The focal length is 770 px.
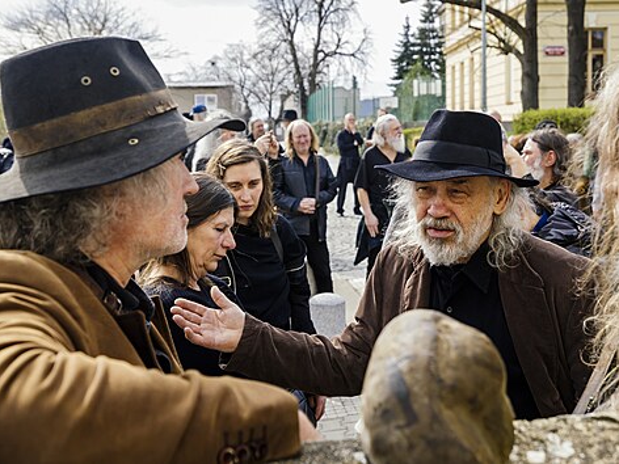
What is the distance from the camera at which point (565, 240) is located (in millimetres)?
4333

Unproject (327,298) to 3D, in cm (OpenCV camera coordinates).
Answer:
(13, 47, 546)

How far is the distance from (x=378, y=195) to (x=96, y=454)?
7661 millimetres

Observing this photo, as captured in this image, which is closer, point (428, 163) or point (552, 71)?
point (428, 163)

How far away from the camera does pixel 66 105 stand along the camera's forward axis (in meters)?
1.71

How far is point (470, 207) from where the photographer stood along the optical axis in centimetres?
298

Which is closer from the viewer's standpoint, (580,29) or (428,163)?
(428,163)

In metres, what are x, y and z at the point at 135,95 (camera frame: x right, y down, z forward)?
(-0.40, -0.32, 1.80)

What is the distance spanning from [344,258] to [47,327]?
416 inches

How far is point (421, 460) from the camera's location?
3.22 ft

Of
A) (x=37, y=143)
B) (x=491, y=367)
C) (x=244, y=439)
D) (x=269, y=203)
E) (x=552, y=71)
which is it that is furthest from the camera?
(x=552, y=71)

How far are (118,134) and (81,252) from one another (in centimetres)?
27

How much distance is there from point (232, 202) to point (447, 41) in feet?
140

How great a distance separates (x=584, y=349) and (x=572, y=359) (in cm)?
6

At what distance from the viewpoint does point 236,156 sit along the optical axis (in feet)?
15.7

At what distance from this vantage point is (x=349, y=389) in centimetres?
285

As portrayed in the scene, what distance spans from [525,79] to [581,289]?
18812mm

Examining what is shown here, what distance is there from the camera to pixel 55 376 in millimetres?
1157

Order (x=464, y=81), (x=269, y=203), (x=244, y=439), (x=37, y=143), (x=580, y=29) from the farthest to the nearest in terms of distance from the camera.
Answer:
(x=464, y=81)
(x=580, y=29)
(x=269, y=203)
(x=37, y=143)
(x=244, y=439)

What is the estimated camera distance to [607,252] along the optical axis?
2.39 m

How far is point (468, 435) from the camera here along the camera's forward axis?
1007 millimetres

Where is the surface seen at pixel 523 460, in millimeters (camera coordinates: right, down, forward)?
(348, 372, 1233)
